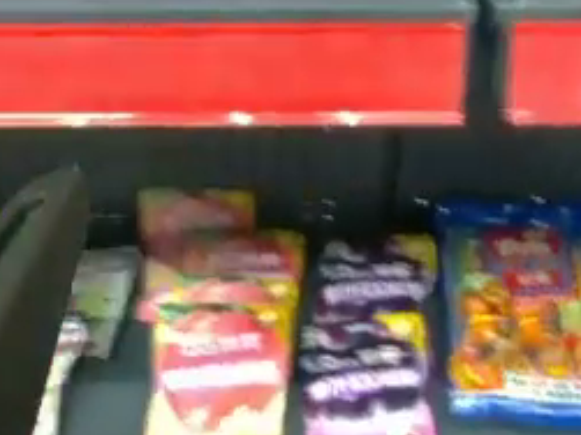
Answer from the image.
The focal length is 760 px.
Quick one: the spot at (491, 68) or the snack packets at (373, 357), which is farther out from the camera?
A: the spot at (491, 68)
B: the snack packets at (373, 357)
B
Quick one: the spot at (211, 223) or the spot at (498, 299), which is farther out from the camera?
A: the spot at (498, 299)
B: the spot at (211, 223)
B
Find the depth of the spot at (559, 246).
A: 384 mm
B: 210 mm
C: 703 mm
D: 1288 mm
C
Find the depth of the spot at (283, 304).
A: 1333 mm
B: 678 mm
B
